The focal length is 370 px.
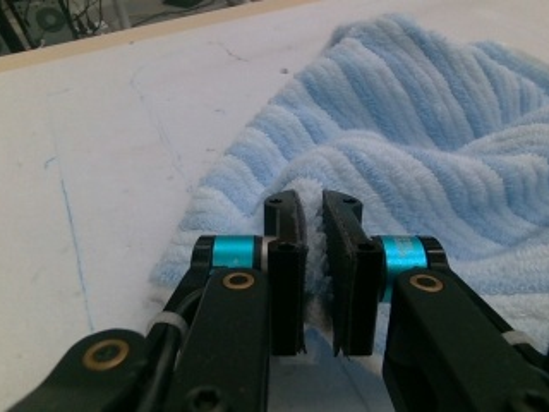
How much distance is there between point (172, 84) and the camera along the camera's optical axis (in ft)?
0.780

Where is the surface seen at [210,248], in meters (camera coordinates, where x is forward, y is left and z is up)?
(0.084, 0.015, -0.009)

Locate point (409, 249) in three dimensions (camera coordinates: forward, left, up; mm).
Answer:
(81, -29, -10)

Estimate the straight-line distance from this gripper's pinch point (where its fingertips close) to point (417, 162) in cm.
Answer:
5.1

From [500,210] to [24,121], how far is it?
0.809 feet

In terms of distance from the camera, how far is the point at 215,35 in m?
0.285

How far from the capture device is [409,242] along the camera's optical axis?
3.26 inches

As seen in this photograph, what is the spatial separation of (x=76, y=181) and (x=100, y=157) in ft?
0.061

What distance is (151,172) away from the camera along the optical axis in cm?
18.3

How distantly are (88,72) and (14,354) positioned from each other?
191 millimetres

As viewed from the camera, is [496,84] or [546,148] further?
[496,84]

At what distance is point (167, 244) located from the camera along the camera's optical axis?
0.154 meters

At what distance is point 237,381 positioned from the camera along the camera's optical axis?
0.049 m

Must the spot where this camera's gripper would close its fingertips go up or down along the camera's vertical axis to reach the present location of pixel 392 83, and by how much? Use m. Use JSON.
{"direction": "up", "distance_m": 0.065}

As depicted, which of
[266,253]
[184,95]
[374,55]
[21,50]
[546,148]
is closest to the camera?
[266,253]

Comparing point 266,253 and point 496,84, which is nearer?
point 266,253

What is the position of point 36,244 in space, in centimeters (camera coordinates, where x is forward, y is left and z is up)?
(15.5, 10.0, -1.6)

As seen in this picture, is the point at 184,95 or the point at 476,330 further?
the point at 184,95

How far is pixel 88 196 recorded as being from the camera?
0.173 meters

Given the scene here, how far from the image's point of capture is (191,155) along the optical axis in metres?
0.191

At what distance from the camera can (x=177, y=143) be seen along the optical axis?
19.8 cm

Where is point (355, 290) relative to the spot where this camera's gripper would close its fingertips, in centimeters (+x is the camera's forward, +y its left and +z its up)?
(-3.6, -0.8, -1.0)

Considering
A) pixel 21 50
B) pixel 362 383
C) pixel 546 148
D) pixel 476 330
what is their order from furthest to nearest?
pixel 21 50, pixel 546 148, pixel 362 383, pixel 476 330

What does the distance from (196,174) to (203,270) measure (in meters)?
0.108

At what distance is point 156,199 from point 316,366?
0.101 m

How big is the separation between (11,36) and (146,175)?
4.575 ft

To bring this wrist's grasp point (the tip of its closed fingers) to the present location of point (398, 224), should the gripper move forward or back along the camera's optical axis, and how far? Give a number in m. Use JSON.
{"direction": "forward", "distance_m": 0.018}
